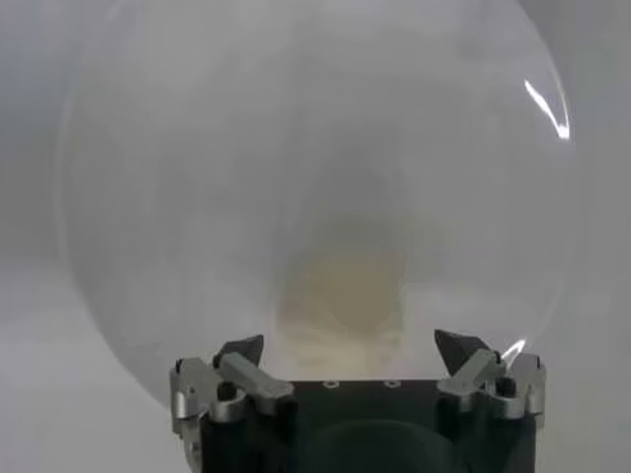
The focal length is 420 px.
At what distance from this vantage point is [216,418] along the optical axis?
0.141m

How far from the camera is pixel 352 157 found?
0.853ft

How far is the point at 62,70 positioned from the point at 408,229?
0.215m

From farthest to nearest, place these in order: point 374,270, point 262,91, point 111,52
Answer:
point 374,270
point 262,91
point 111,52

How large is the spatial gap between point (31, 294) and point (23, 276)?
0.010 m

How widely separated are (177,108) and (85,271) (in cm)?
9.9

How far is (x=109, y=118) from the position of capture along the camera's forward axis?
0.222 metres

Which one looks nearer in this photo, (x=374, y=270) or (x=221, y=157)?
(x=221, y=157)

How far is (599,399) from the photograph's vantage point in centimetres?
33.6

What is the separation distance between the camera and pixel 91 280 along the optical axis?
0.225 m

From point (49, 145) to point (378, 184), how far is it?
0.184 meters

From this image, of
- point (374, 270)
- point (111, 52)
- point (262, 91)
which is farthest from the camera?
point (374, 270)

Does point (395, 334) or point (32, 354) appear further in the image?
point (395, 334)

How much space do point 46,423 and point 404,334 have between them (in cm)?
21.6

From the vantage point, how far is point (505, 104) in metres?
0.269

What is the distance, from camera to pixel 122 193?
0.229 m

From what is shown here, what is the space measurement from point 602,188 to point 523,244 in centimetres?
9.5

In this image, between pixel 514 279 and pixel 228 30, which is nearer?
pixel 228 30

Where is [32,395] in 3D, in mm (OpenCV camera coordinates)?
(-155, 87, 235)

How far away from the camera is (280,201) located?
9.91 inches

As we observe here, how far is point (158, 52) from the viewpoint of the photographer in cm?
22.3

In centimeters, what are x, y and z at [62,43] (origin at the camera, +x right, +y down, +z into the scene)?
(-13.1, -10.0, 22.5)

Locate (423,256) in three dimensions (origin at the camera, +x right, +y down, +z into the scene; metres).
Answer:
(0.072, 0.013, 0.278)
